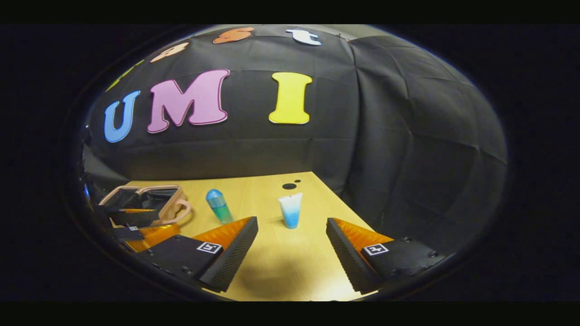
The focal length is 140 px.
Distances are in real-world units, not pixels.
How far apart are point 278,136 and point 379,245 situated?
0.520 metres

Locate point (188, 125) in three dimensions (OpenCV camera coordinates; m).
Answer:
(-0.396, -0.213, 0.376)

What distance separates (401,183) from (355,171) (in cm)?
28.3

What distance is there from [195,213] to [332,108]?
0.680m

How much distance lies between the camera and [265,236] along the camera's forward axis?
27.4cm

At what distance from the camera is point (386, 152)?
0.539 meters

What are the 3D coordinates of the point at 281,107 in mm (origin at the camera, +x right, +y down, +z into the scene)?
(-33, -282, 456)

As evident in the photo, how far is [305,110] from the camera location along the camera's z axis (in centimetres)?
48.6

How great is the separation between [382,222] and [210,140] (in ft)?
3.195

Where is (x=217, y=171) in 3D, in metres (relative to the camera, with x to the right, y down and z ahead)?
(-0.316, -0.011, 0.536)

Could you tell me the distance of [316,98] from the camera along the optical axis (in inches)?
18.37

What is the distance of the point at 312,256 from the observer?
218mm

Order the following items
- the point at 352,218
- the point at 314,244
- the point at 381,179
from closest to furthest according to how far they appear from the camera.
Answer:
the point at 314,244
the point at 352,218
the point at 381,179

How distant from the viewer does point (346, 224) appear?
123mm

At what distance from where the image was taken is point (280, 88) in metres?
0.407

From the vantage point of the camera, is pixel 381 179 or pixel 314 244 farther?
pixel 381 179

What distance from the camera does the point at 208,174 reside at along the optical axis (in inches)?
20.92

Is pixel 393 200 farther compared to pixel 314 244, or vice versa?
pixel 393 200

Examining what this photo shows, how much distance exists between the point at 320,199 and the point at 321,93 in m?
0.472

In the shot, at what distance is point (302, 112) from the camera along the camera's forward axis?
0.487 m

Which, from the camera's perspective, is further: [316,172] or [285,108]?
[316,172]

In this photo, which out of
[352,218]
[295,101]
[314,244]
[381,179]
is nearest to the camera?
[314,244]

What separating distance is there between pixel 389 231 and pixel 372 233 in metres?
0.743
